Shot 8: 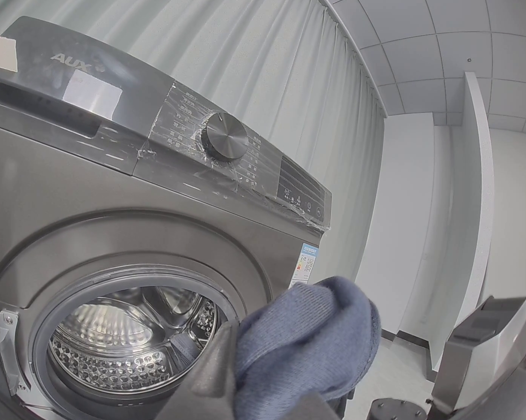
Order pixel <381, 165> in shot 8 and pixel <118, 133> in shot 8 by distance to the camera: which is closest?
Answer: Pixel <118, 133> in shot 8.
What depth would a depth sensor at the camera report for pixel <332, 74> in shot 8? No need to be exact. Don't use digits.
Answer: One hundred forty-five centimetres.
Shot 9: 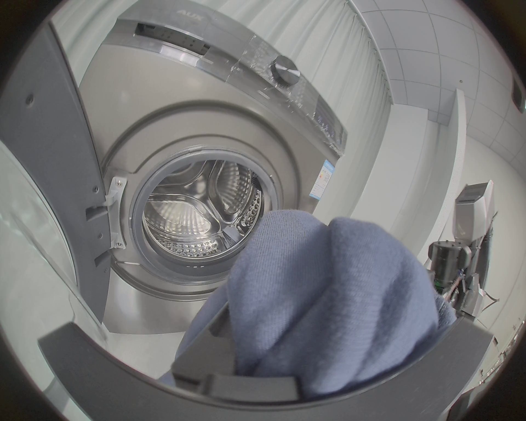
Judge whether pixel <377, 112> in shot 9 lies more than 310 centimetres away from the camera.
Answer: No.
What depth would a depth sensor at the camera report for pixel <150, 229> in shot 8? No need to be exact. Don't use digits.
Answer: Nineteen centimetres.
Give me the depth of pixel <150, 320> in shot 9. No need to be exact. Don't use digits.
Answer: Twenty-eight centimetres.
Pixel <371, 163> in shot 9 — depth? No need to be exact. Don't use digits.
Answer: One hundred ninety-two centimetres.
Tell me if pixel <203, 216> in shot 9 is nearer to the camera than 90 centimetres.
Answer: Yes.
